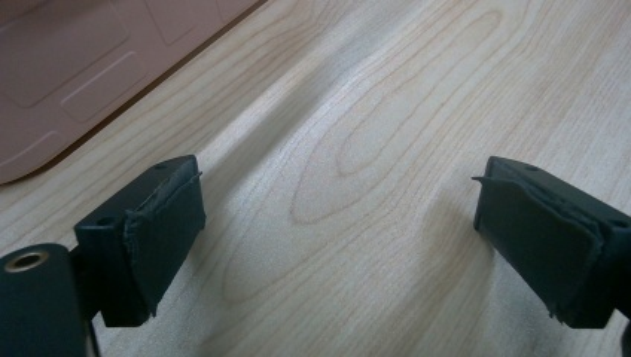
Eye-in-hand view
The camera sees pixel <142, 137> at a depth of 0.111 m.
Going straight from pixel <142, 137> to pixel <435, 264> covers 0.104 m.
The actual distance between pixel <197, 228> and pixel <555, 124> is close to 0.126 m.
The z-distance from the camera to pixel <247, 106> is 0.116 m.
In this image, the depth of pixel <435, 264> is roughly 0.094 m.
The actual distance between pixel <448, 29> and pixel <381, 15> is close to 0.028 m.
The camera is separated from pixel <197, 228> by 0.091 m.
